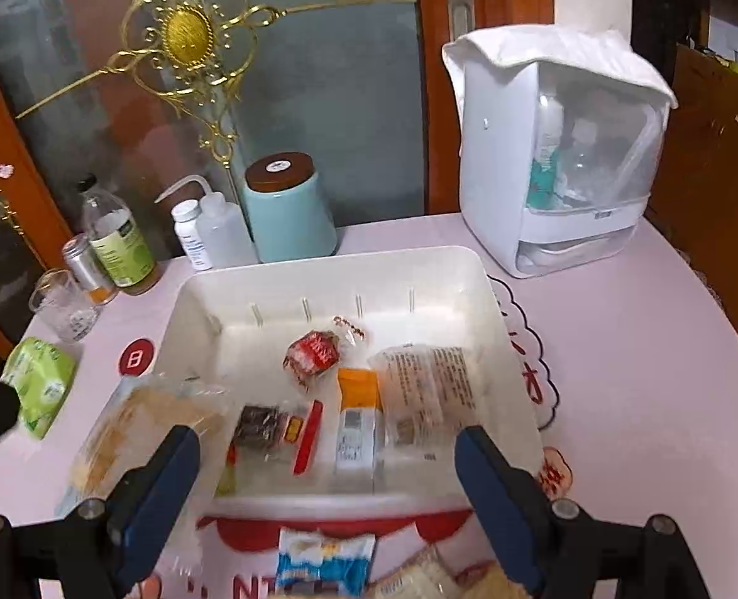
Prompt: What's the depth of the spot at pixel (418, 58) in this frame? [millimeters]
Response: 447 millimetres.

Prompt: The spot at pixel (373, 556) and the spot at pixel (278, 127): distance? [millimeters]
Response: 520 millimetres.

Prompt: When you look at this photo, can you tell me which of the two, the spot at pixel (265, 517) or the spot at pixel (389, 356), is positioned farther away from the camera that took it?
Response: The spot at pixel (389, 356).

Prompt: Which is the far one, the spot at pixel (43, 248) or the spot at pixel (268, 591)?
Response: The spot at pixel (43, 248).

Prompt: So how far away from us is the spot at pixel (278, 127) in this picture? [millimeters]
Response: 489 millimetres.

